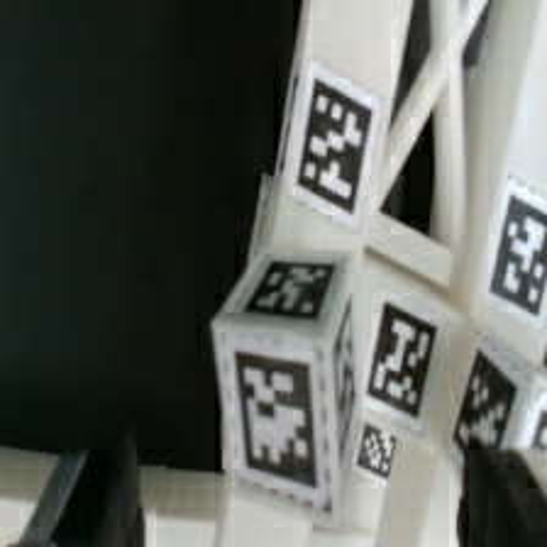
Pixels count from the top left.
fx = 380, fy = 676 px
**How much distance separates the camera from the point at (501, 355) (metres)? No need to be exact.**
0.12

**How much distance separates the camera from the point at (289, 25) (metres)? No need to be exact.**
0.21

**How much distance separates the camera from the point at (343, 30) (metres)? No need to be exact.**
0.12

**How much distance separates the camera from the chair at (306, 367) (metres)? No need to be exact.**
0.09

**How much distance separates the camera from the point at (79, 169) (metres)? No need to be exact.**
0.21

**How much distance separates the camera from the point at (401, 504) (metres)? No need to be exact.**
0.16

